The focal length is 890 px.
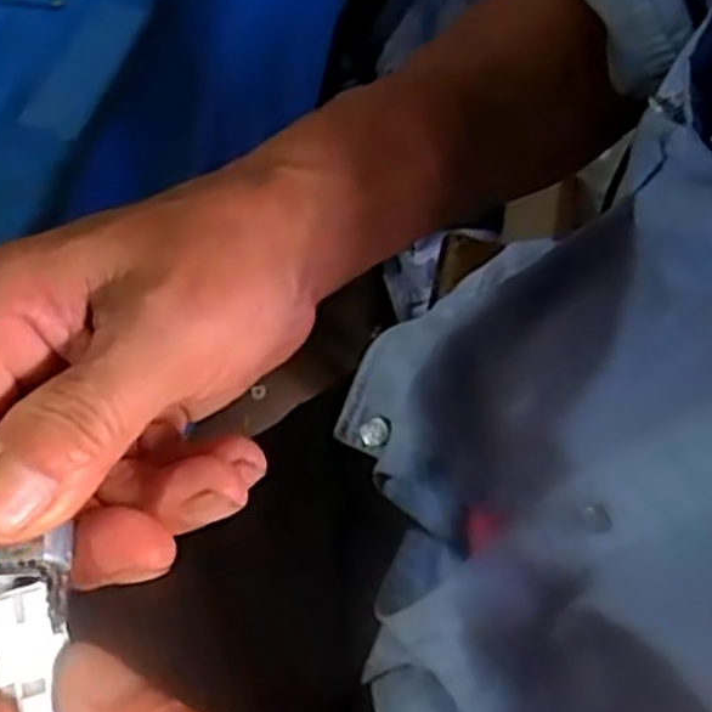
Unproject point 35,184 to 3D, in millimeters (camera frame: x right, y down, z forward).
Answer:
(-182, -98, 496)

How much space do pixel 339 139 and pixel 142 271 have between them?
0.285 feet

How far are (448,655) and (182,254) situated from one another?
0.235 meters

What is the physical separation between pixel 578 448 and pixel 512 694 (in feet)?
0.340

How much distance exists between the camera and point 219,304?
0.223 meters

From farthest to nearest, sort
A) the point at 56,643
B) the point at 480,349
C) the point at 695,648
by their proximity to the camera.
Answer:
the point at 480,349, the point at 695,648, the point at 56,643

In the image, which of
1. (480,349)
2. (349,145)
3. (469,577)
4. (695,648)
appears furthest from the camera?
(480,349)

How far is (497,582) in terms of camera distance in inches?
14.73

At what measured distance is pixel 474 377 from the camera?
426 mm

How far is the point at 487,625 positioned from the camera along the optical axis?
0.376 meters

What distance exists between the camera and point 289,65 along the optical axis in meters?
0.845

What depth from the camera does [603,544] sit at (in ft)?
1.177

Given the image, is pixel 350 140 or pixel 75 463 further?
pixel 350 140

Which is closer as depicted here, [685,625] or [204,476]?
[204,476]

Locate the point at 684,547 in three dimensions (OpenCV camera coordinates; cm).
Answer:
(11.8, 6.8, 33.1)

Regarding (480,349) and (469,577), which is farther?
(480,349)

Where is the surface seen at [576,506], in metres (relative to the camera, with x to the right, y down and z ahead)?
(0.088, 0.060, 0.366)

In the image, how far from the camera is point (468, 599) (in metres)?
0.376

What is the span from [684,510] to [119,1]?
18.08 inches

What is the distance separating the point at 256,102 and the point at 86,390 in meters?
0.615

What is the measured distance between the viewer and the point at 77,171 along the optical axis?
0.516m

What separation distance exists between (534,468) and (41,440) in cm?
25.1

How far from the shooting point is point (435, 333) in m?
0.482
